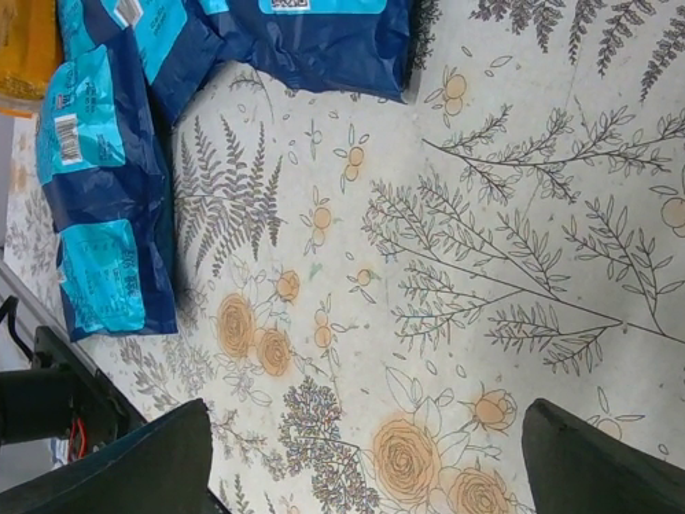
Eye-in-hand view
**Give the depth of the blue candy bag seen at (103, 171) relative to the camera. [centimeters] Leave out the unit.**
38.8

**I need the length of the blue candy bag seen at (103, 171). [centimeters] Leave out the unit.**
18.4

